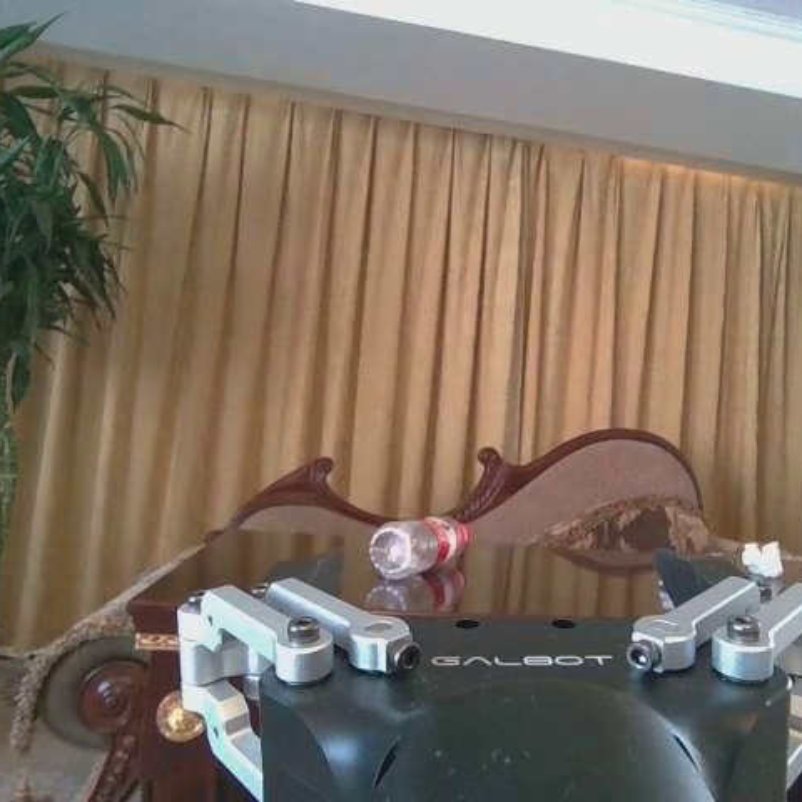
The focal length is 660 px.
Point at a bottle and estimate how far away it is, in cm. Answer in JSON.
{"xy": [406, 547], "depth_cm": 72.3}
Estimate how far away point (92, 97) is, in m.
1.959
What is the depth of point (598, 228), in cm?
300.8
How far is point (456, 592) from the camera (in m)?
0.702
